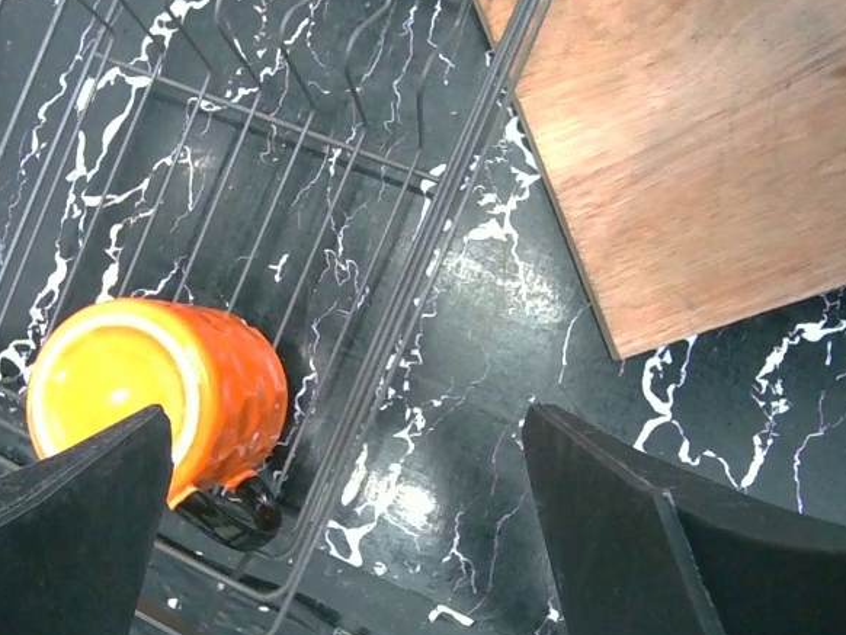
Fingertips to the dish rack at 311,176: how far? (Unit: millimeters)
227 mm

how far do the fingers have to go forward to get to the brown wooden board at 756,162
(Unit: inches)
6.8 in

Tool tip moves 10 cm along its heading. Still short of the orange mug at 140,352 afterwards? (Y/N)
N

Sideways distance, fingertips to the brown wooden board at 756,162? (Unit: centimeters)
19.5 cm to the right

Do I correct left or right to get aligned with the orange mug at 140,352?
Left

